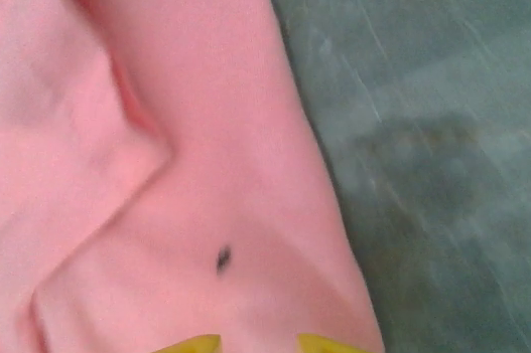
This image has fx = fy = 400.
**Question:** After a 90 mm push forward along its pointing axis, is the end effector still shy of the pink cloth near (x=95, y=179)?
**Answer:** no

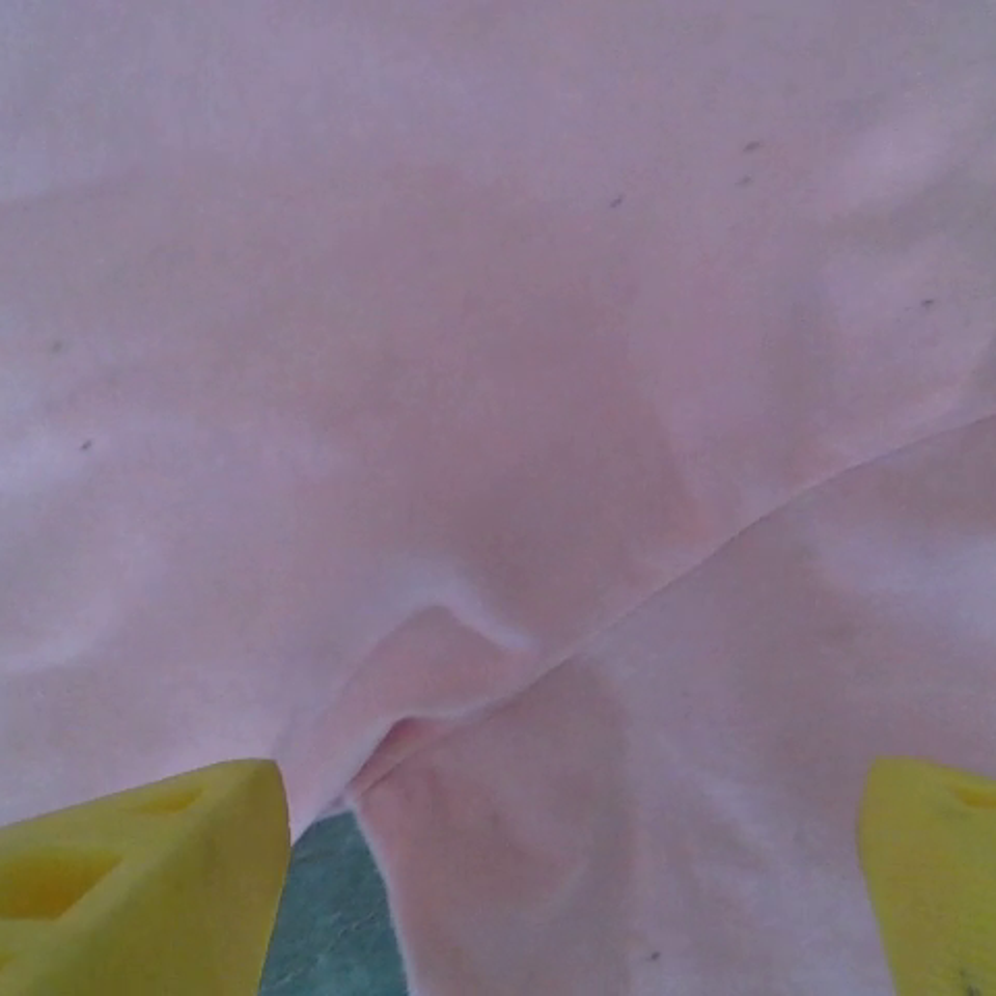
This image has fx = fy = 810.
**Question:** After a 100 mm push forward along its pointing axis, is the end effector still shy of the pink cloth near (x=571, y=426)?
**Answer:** no

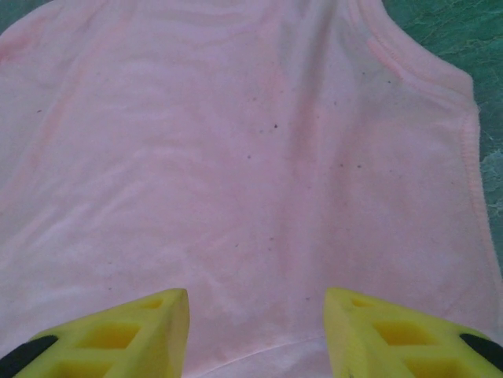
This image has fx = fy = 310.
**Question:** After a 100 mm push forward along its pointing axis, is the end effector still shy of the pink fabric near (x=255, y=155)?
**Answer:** yes

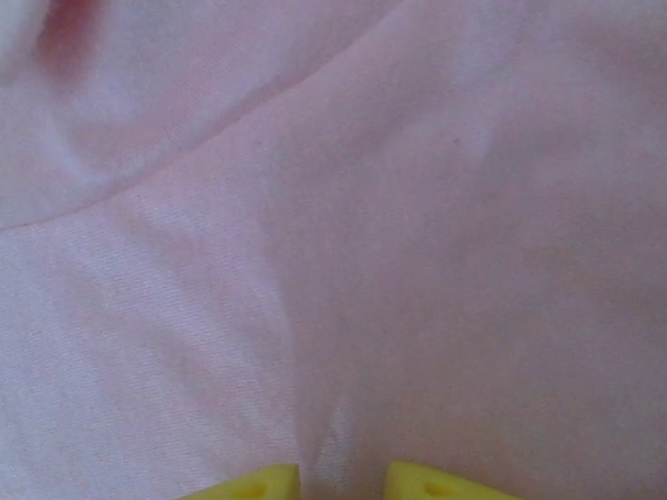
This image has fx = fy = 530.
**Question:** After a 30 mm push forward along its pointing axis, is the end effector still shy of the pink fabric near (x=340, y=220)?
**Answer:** no

